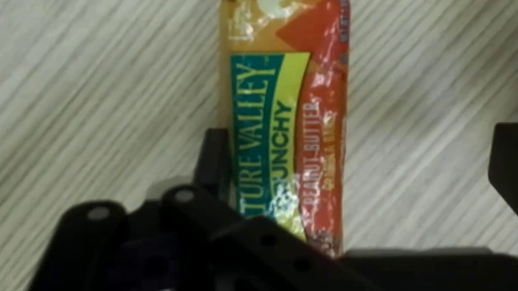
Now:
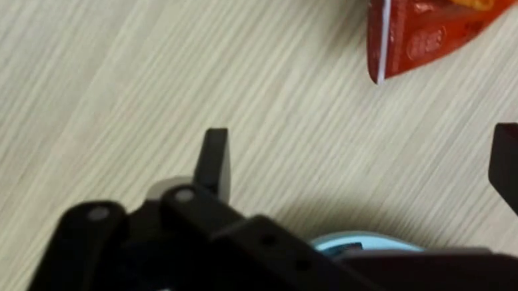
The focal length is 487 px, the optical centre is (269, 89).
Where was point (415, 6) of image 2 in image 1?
out of view
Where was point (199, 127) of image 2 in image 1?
hidden
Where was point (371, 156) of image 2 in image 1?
out of view
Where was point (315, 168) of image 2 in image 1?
out of view
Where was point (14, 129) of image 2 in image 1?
[23, 211]
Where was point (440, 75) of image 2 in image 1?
out of view
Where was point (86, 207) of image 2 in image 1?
on the gripper
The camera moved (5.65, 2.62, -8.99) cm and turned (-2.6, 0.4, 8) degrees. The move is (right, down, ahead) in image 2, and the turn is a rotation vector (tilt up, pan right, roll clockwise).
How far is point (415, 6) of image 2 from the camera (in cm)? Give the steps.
Same point in image 1: out of view, so can't triangulate
Depth: about 22.0 cm
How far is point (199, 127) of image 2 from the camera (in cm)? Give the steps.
Same point in image 1: hidden, so can't triangulate
Depth: about 28.2 cm
